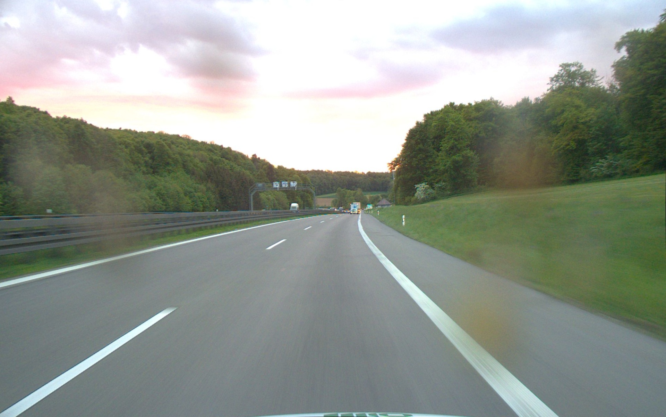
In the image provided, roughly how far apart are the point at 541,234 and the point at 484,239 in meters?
2.42

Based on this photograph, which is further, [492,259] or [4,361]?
[492,259]

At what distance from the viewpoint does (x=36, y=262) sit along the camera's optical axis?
14.3 m

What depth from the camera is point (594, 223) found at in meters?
15.1

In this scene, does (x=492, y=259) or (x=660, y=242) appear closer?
(x=660, y=242)

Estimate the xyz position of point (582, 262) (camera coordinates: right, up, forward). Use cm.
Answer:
(553, -124, 1269)

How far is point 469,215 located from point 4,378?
91.9ft

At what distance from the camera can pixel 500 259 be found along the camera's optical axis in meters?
15.1

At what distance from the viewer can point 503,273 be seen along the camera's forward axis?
1307 centimetres

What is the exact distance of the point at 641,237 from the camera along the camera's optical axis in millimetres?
12714

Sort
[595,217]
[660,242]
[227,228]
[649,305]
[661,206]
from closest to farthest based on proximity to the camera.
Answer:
[649,305]
[660,242]
[661,206]
[595,217]
[227,228]

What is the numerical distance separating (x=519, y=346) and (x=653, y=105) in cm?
8286

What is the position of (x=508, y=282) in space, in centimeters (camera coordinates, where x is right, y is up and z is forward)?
(363, -158, 1196)

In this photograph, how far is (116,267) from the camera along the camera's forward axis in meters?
14.1

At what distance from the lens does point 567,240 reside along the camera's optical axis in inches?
606

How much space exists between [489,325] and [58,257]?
40.3 ft

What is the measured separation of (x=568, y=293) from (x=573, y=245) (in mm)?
5328

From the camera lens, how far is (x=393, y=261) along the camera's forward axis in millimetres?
16574

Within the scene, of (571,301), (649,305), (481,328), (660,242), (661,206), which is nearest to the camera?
(481,328)

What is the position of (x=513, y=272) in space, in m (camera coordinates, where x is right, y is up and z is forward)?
(4.02, -1.48, 12.89)

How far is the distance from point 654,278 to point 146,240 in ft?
61.9

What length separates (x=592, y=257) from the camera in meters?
13.2

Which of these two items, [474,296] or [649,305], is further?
[474,296]
